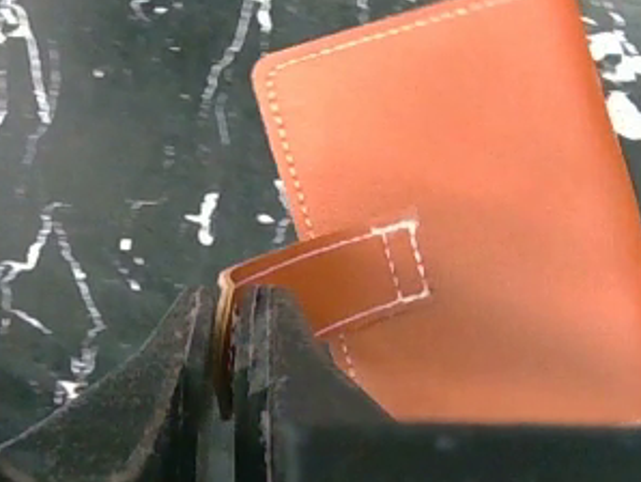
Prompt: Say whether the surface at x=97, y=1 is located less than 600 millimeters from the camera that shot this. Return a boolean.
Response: True

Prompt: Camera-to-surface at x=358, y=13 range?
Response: About 212 millimeters.

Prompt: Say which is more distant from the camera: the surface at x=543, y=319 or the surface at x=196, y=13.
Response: The surface at x=196, y=13.

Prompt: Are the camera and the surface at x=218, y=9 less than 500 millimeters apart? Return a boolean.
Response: True

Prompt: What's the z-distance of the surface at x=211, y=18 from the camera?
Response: About 229 millimeters.

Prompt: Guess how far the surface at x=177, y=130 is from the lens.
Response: About 242 millimeters.

